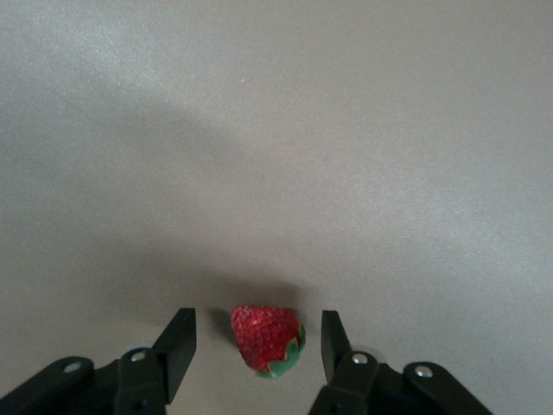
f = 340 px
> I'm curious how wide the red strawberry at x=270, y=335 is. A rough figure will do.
About 3 cm
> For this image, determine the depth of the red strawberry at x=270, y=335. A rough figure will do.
About 15 cm
